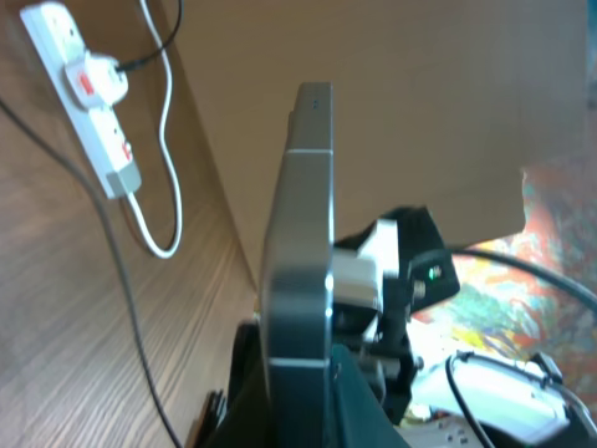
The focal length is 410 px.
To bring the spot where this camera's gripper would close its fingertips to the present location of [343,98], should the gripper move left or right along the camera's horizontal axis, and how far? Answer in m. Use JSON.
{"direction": "right", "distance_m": 0.091}

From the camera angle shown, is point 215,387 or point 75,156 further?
point 215,387

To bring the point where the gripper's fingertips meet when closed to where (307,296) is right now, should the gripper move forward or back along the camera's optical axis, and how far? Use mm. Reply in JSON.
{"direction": "back", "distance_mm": 40}

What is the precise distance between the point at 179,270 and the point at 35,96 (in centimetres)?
30.2

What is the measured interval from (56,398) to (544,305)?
9.651ft

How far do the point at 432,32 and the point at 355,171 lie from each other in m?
0.30

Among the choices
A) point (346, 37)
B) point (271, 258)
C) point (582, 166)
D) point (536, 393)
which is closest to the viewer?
point (271, 258)

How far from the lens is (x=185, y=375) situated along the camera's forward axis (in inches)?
21.83

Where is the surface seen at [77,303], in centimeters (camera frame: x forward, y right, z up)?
(37.9, -20.7, -7.4)

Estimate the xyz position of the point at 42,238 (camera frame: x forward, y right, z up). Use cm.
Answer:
(35.4, -22.4, -1.3)

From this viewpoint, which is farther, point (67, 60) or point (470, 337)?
point (470, 337)

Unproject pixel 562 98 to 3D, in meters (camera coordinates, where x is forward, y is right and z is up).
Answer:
(0.796, 0.533, 0.252)

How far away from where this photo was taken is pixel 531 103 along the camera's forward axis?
80.2cm

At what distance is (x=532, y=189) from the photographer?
7.766 feet

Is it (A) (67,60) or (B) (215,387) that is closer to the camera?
(A) (67,60)

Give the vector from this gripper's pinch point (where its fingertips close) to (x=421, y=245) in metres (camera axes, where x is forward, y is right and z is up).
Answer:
(0.168, 0.080, 0.020)

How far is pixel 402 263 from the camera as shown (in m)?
0.26

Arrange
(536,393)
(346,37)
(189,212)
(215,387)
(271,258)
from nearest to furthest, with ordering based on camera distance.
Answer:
1. (271,258)
2. (536,393)
3. (215,387)
4. (189,212)
5. (346,37)

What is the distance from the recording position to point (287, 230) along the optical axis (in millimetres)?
61

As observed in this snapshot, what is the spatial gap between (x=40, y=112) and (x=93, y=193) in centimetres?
9.4

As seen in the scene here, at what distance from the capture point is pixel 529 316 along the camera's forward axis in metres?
2.65

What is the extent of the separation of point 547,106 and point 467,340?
2.31 meters

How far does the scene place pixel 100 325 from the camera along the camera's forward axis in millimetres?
401

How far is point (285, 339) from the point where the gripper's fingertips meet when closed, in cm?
4.3

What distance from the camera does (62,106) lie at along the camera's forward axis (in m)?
0.42

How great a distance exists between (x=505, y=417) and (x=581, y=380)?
3186mm

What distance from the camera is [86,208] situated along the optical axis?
421 millimetres
